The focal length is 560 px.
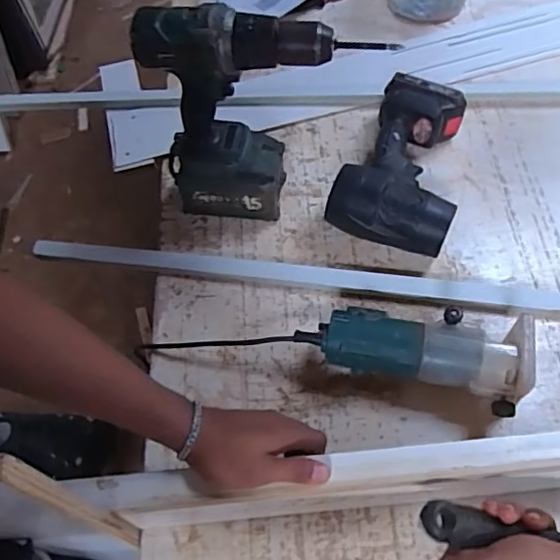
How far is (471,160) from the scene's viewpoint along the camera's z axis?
0.824 meters

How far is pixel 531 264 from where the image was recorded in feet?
2.369

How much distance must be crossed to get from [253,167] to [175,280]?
0.598 feet

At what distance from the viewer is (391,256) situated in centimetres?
73.3

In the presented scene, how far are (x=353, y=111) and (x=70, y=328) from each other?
0.600 metres

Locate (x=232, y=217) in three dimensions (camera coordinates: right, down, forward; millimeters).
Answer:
(-67, -88, 784)

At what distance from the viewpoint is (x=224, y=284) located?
73.0 centimetres

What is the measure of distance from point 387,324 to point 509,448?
174 millimetres

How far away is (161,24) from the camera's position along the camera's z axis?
0.554 metres

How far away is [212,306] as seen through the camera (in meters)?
0.718

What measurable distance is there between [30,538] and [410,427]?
1.293 ft

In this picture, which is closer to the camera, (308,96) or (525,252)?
(525,252)

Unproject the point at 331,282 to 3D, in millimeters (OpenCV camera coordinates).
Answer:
(66, 3, 714)

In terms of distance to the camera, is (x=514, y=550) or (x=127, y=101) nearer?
(x=514, y=550)

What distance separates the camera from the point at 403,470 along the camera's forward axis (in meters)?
0.501

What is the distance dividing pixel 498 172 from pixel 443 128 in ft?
0.342

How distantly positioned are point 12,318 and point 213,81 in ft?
1.080

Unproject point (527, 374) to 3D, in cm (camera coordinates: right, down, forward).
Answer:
(25.3, 9.7, 56.9)

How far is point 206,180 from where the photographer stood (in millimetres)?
720

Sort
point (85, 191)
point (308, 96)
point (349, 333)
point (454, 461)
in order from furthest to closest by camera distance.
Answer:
point (85, 191), point (308, 96), point (349, 333), point (454, 461)

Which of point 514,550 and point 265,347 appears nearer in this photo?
point 514,550

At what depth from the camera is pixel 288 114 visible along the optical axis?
2.917 ft

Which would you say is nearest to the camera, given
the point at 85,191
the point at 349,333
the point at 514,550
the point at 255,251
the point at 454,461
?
the point at 514,550
